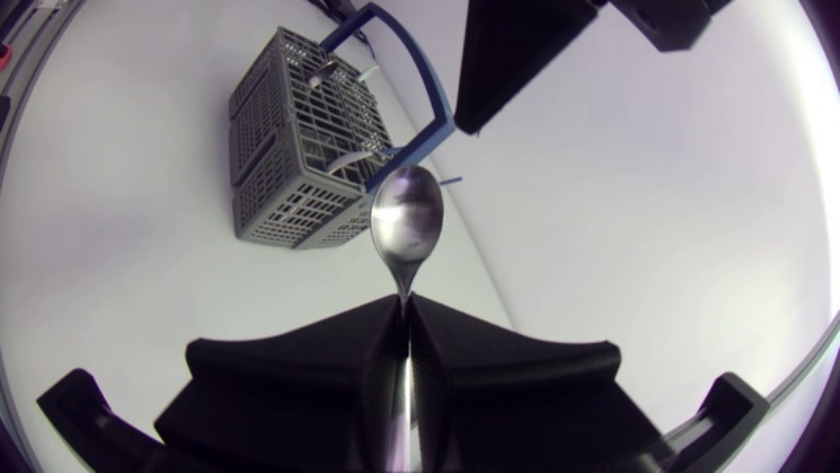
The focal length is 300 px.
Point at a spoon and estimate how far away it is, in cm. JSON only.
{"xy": [406, 222], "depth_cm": 10.4}
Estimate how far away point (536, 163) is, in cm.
70.4
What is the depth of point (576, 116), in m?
0.642
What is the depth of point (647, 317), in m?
0.551
